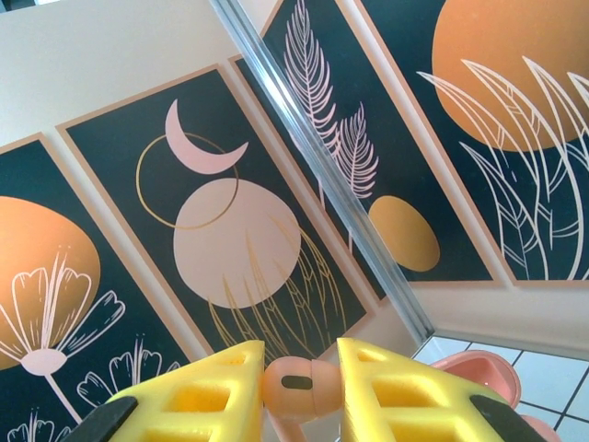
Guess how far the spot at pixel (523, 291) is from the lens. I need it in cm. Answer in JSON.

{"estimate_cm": 58.3}

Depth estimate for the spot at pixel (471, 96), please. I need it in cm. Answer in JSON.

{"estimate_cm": 48.1}

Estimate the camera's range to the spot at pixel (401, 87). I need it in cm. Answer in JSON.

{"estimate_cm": 55.8}

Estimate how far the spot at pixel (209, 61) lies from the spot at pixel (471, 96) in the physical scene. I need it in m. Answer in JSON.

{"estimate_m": 0.509}

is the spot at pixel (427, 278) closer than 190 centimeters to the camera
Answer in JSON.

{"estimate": true}

